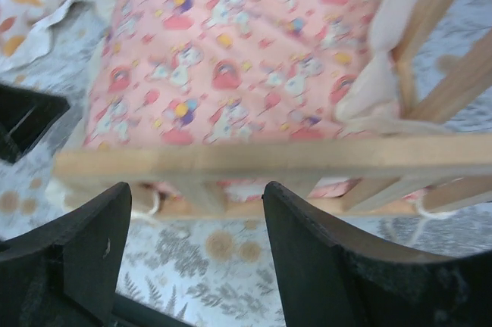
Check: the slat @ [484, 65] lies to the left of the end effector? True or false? False
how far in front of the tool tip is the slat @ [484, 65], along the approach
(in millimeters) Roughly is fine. 104 millimeters
